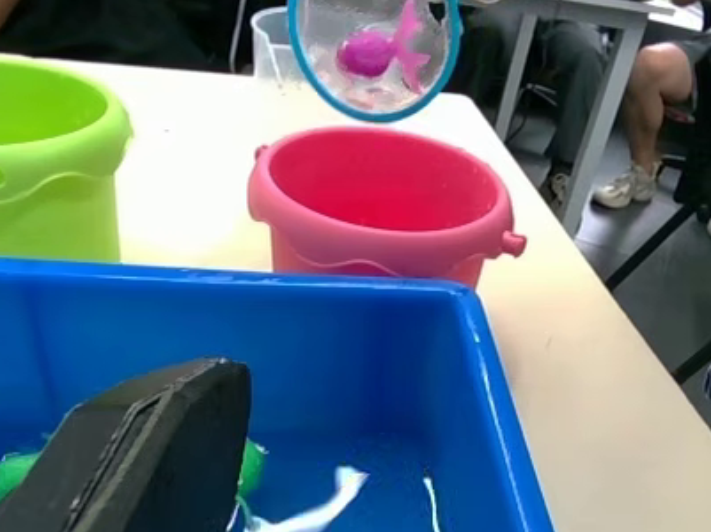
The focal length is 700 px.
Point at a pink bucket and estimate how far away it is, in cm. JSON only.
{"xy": [406, 188], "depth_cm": 32.4}
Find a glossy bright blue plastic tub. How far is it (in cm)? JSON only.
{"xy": [378, 373], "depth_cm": 25.7}
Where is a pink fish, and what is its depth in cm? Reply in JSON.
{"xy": [366, 55], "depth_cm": 31.4}
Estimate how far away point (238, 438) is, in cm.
9.7
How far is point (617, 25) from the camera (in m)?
1.153
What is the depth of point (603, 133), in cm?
132.6
